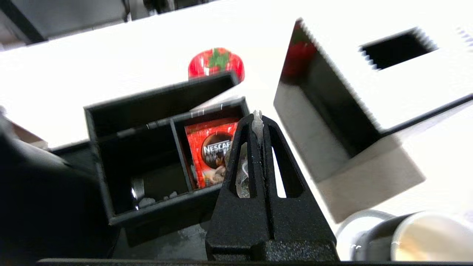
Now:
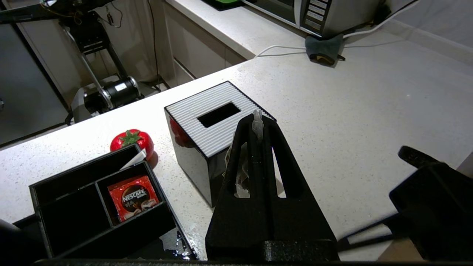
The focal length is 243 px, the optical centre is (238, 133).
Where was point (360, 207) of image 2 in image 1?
out of view
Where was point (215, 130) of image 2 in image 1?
[392, 80]
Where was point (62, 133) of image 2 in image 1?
[124, 32]
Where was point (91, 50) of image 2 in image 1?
out of view
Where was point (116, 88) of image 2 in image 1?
out of view
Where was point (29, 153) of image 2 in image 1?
[85, 52]
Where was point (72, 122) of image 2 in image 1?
[129, 18]
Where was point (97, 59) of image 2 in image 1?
out of view
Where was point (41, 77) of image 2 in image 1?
out of view
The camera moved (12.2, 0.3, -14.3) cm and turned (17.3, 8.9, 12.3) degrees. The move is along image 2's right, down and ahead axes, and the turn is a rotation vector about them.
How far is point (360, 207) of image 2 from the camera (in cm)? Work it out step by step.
Match in image 1: out of view, so can't triangulate
Depth by eye ~ 45.7 cm
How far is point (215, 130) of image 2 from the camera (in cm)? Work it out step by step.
Match in image 1: (392, 80)
Lens distortion: small
With the camera's turn undone = (392, 80) rotated by (-17.3, -8.9, -12.3) degrees = (334, 131)
Shift in x = 334 - 215 = 119 px
Pixels from centre = 334 - 238 = 96 px
Depth = (focal length * move right - pixels from centre * move ahead) / shift = (243 * 12.2 - 96 * (-14.3)) / 119 = (2964.6 - (-1372.8)) / 119 = 4337.4 / 119 = 36.4 cm
